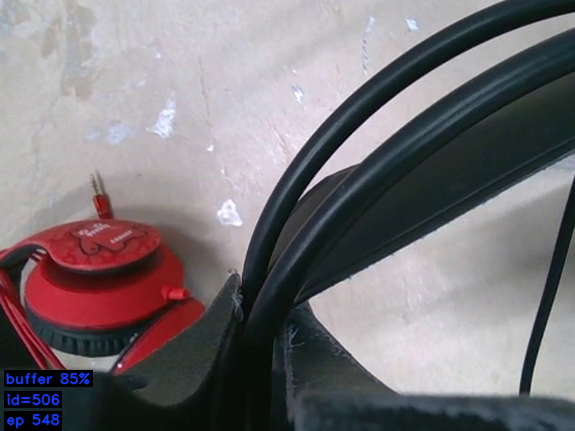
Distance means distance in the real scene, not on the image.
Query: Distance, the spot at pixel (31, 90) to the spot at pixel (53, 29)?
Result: approximately 0.044 m
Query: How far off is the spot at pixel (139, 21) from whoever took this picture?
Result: approximately 0.311 m
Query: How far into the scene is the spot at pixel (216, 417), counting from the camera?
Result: approximately 0.087 m
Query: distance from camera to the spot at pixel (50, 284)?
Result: approximately 0.273 m
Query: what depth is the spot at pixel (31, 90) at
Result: approximately 0.346 m
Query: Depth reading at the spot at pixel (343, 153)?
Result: approximately 0.291 m
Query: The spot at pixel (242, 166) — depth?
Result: approximately 0.311 m
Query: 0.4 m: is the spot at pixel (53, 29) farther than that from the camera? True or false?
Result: false
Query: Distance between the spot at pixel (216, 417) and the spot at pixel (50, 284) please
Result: approximately 0.218 m
